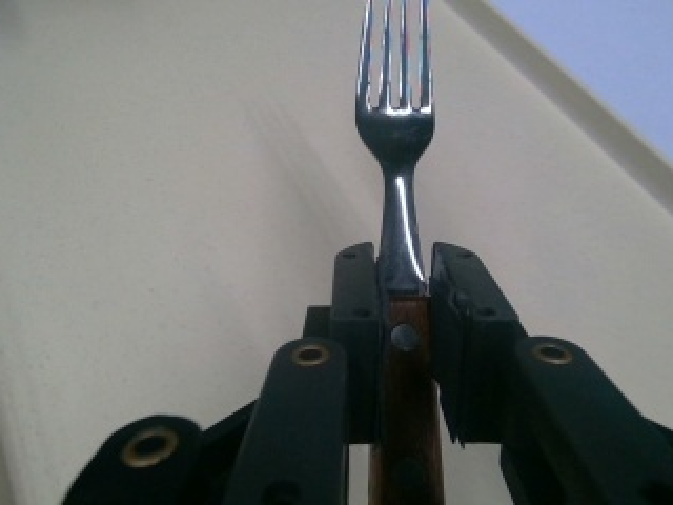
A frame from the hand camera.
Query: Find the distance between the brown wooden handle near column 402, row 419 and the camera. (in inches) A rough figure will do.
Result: Around 3 in.
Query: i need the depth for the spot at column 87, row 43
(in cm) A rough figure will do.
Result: Looks like 22 cm.
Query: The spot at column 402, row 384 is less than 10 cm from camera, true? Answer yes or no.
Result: yes
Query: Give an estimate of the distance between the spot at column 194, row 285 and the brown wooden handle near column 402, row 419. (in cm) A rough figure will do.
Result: I'd say 10 cm.
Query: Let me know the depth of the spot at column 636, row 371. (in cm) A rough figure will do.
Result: Around 15 cm.
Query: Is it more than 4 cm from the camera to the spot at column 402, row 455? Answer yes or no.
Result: yes
